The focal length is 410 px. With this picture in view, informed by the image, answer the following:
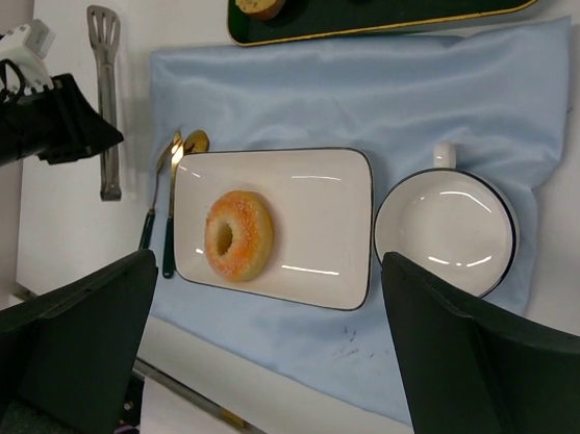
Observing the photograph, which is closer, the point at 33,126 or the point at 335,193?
the point at 335,193

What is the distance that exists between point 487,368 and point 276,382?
43.1 centimetres

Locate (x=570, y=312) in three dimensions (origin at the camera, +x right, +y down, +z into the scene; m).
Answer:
(0.217, 0.074, 0.318)

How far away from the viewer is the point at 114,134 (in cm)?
53.2

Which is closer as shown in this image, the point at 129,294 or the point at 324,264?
the point at 129,294

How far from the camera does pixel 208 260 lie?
46.0 cm

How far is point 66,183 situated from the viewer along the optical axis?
67.1 centimetres

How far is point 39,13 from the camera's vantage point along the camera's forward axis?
2.265 ft

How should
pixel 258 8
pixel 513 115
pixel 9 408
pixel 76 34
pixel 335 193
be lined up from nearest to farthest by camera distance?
pixel 9 408 < pixel 513 115 < pixel 335 193 < pixel 258 8 < pixel 76 34

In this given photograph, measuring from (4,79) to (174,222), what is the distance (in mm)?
237

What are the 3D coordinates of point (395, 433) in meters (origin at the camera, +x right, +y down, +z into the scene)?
(0.101, 0.209, 0.398)

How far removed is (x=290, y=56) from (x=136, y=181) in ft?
0.965

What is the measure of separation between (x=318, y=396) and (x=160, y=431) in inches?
10.59

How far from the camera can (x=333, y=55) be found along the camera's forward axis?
391mm

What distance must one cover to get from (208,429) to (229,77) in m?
0.436

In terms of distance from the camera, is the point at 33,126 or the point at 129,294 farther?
the point at 33,126

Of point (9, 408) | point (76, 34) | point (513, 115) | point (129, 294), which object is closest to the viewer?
point (9, 408)

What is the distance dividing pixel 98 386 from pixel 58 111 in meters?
0.444

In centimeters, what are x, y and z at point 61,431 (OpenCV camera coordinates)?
(-4.9, 4.6, 8.8)

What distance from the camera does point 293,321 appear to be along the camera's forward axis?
1.456 feet

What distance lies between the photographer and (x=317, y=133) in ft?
1.367

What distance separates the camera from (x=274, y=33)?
17.26 inches

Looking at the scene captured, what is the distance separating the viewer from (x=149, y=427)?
583 millimetres
